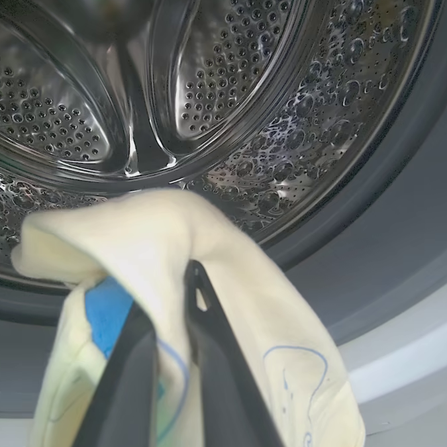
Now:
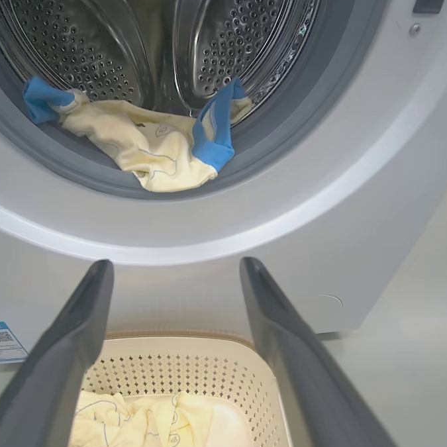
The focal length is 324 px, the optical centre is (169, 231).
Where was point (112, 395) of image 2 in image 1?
out of view
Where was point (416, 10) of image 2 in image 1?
out of view
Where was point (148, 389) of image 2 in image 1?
out of view
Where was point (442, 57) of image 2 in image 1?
out of view
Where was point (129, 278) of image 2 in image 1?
out of view
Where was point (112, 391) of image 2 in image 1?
out of view
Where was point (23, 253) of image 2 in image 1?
out of view
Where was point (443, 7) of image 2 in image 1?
out of view
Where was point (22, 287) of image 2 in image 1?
out of view
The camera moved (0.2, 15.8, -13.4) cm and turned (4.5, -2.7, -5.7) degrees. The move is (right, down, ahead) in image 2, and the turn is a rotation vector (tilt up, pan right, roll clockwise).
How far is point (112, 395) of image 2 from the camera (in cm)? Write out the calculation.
In image 1: out of view, so can't triangulate
Estimated depth ≈ 41.3 cm
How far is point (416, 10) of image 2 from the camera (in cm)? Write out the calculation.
In image 1: out of view, so can't triangulate
Estimated depth ≈ 22.9 cm
